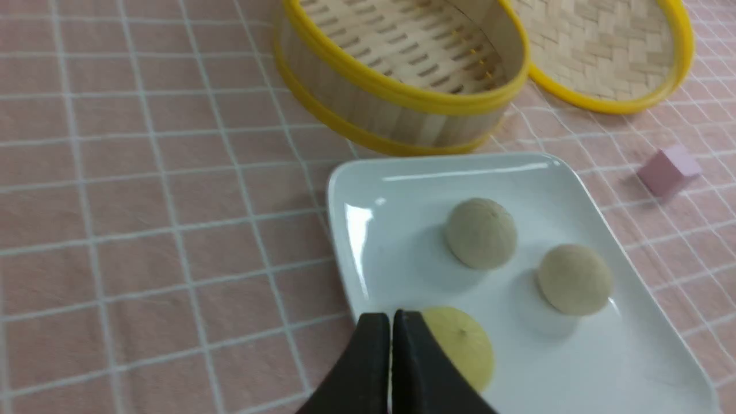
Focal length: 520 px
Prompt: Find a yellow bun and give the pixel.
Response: (463, 345)

